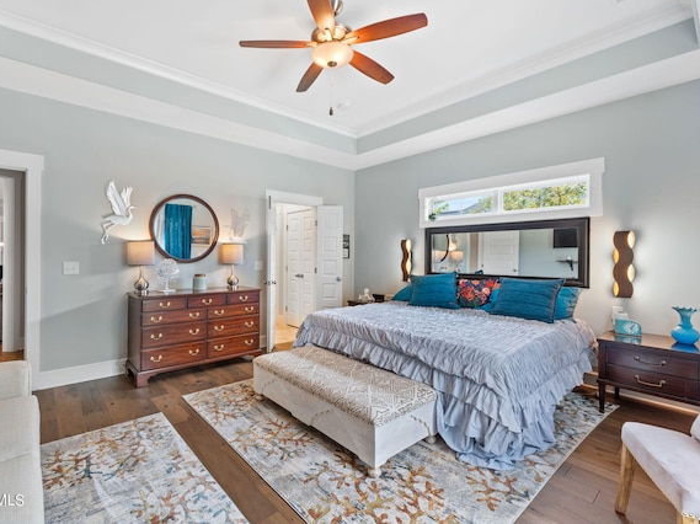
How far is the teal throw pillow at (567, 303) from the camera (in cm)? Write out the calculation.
Edges: (571, 286), (560, 319)
Physical span ~ 33.7 cm
Span in pixels = sqrt((571 - 560)**2 + (319 - 286)**2) = 35 px
Focal length ~ 350 px
Depth = focal length * physical span / span in pixels = 350 * 33.7 / 35 = 337.0 cm
